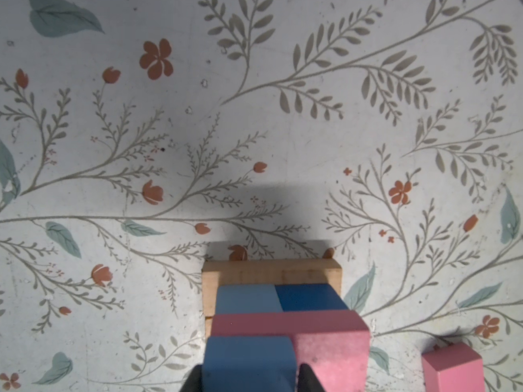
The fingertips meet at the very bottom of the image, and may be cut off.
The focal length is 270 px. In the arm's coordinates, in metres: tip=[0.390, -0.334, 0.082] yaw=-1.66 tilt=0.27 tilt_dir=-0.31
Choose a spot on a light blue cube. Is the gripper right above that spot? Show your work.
Light blue cube: at (246, 300)
Spot straight below the gripper: (248, 382)
Error right in the picture ≈ 0.001 m
Error up in the picture ≈ 0.013 m
Picture right, in the arm's axes = (cos(yaw), sin(yaw)) = (cos(-1.66), sin(-1.66)) = (-0.089, -0.996)
Picture up, in the arm's axes = (-sin(yaw), cos(yaw)) = (0.996, -0.089)
Move = error right × picture right + error up × picture up = 0.001 × (-0.089, -0.996) + 0.013 × (0.996, -0.089) = (0.013, -0.002) m
Goal = tip + move = (0.390, -0.334) + (0.013, -0.002) = (0.403, -0.336) m
Distance to move = √(0.013² + (-0.002)²) = 0.013 m
Lined up (within 0.02 m)? 0.013 < 0.02, so yes
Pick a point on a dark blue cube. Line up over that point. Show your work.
Dark blue cube: at (310, 298)
Spot straight below the gripper: (248, 382)
Error right in the picture ≈ 0.032 m
Error up in the picture ≈ 0.013 m
Picture right, in the arm's axes = (cos(yaw), sin(yaw)) = (cos(-1.66), sin(-1.66)) = (-0.089, -0.996)
Picture up, in the arm's axes = (-sin(yaw), cos(yaw)) = (0.996, -0.089)
Move = error right × picture right + error up × picture up = 0.032 × (-0.089, -0.996) + 0.013 × (0.996, -0.089) = (0.010, -0.033) m
Goal = tip + move = (0.390, -0.334) + (0.010, -0.033) = (0.400, -0.367) m
Distance to move = √(0.010² + (-0.033)²) = 0.034 m
Lined up before the move (within 0.02 m)? 0.034 ≥ 0.02, so no
